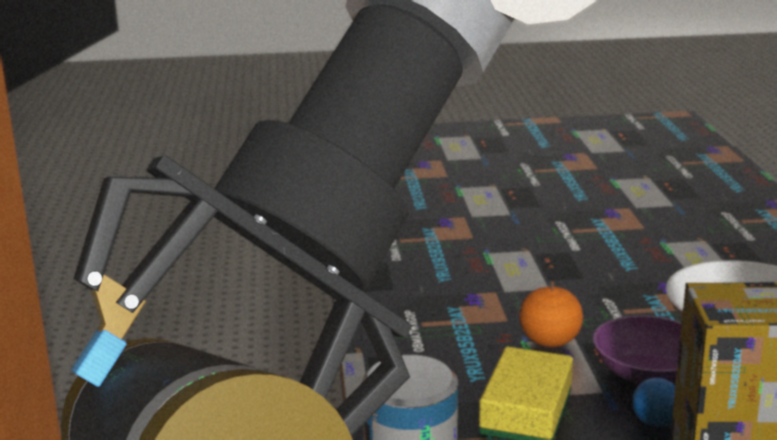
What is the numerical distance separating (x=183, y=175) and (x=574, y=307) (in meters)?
0.750

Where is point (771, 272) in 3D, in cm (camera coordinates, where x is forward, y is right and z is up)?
(118.9, 41.3, -5.7)

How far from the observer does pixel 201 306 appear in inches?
109.38

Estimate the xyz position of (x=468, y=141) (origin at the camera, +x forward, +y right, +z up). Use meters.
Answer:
(1.701, 0.124, 0.121)

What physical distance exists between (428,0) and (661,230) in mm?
1021

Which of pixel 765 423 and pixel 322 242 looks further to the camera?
pixel 765 423

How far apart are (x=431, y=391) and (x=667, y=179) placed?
2.667 ft

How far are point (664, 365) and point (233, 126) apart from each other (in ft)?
10.560

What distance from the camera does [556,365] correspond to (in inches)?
39.74

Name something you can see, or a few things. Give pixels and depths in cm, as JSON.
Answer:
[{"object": "ball", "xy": [654, 401], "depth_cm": 95.4}, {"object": "sponge", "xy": [526, 395], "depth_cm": 96.3}]

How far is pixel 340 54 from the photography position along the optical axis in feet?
1.378

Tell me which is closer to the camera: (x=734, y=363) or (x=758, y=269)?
(x=734, y=363)

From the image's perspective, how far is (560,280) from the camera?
49.25 inches

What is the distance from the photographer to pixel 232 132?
13.323ft

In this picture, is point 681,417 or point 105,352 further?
point 681,417

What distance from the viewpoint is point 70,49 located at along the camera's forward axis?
511.1cm

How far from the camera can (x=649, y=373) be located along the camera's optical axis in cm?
100.4

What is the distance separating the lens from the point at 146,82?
470.1 cm
